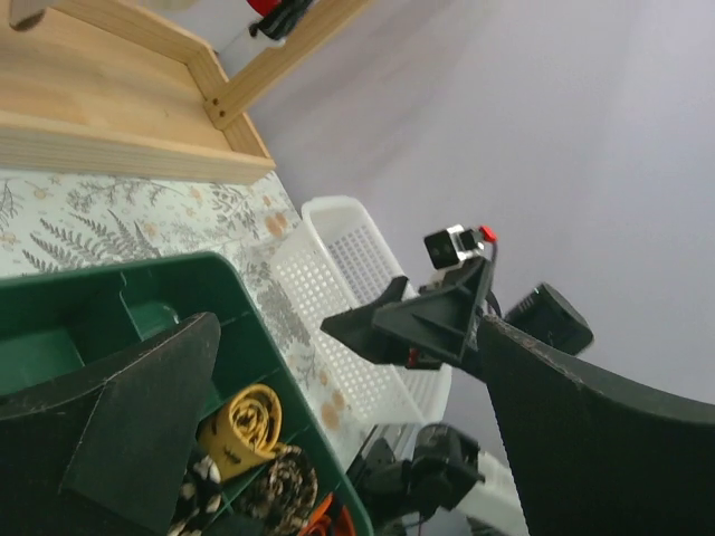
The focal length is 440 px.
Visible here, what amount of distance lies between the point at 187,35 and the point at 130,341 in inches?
20.96

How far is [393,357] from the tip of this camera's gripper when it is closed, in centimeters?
29.7

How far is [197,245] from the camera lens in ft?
1.70

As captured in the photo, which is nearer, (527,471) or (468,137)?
(527,471)

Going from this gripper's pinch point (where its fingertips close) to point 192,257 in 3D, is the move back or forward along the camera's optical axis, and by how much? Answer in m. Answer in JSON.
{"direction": "forward", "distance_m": 0.223}

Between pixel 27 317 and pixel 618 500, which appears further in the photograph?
pixel 27 317

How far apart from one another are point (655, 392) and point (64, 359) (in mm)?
357

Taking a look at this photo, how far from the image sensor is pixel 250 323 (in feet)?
1.33

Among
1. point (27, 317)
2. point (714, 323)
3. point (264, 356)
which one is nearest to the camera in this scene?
point (27, 317)

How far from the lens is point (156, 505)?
10.5 cm

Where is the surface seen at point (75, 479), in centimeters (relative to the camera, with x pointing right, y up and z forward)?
(-4.7, -3.6, 7.5)

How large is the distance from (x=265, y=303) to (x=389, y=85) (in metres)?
0.45

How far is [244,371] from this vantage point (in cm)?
41.4

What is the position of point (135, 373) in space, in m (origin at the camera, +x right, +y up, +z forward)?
(-0.047, -0.022, 0.095)

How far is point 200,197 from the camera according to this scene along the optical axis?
0.57m

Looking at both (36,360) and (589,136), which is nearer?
(36,360)

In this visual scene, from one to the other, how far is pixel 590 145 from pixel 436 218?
25.9 centimetres

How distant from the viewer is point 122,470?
0.09 meters

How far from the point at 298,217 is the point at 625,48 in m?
0.57

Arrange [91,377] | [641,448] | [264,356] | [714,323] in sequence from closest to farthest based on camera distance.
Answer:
[641,448] < [91,377] < [264,356] < [714,323]

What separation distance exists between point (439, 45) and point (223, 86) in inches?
14.06

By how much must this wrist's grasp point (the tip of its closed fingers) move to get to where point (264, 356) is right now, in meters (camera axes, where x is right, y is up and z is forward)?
(-0.077, -0.061, 0.257)

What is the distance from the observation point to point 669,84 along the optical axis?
618mm

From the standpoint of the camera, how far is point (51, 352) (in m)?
0.31

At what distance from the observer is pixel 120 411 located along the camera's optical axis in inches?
3.50

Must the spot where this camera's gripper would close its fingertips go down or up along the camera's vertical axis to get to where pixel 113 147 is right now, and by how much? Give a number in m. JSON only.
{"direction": "up", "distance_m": 0.136}

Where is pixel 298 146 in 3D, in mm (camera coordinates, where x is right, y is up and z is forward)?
(-95, 238, 831)
